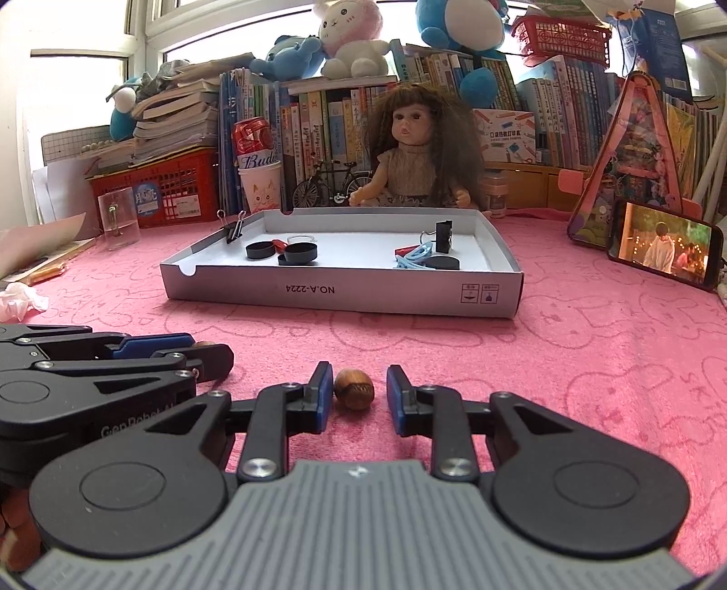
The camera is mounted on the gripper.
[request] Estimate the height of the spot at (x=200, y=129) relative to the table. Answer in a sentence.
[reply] Its height is 18.3 centimeters.
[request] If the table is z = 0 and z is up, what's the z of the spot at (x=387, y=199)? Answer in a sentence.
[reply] It's 2.8 centimeters up.
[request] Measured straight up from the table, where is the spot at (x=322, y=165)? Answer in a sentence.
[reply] It's 8.0 centimeters up.
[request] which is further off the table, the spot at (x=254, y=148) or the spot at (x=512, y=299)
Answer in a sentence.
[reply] It's the spot at (x=254, y=148).
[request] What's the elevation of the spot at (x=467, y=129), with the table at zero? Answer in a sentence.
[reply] It's 14.2 centimeters up.
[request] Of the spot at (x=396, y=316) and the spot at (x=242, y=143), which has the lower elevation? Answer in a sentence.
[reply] The spot at (x=396, y=316) is lower.
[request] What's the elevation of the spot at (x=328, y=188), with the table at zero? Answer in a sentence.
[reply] Its height is 3.7 centimeters.
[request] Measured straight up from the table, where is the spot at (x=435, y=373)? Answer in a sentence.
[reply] It's 0.0 centimeters up.
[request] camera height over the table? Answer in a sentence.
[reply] The camera is at 12.1 centimeters.
